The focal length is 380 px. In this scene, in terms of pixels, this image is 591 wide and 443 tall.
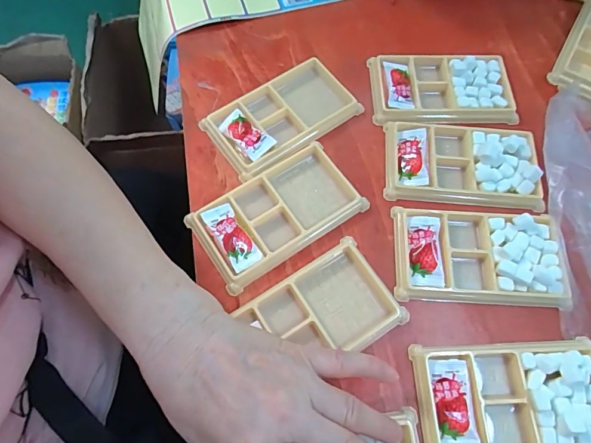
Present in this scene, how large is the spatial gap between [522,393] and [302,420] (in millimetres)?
167

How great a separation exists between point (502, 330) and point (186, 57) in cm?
39.0

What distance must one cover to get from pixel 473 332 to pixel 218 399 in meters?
0.201

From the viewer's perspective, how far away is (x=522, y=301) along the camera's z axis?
0.305m

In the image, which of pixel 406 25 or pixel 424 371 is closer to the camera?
pixel 424 371

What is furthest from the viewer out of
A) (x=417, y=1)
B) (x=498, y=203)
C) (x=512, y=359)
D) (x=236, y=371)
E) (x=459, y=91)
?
(x=417, y=1)

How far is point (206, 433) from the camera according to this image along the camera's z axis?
8.39 inches

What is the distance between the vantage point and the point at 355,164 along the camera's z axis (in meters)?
0.356

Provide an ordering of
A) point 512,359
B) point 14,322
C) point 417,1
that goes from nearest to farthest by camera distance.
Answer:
point 14,322, point 512,359, point 417,1

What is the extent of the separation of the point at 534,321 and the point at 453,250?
0.271 feet

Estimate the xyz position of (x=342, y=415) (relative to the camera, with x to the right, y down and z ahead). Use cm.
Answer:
(2.8, 11.4, 22.7)

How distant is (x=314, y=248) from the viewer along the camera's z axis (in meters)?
0.322

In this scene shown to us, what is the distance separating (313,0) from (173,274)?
35.6 cm

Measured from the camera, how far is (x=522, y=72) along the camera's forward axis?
1.295 feet

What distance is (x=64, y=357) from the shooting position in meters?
0.307

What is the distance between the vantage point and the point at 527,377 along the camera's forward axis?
0.277 meters

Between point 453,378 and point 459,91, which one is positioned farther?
point 459,91

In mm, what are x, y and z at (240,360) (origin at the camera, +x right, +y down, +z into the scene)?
(-33, 83, 228)

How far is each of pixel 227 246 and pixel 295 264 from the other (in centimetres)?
5.8

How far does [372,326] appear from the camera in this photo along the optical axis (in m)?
0.296

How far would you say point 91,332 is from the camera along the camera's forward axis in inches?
12.64

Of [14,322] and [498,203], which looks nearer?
[14,322]

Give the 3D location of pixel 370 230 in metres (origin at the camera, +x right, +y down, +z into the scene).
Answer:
(0.065, 0.008, 0.330)
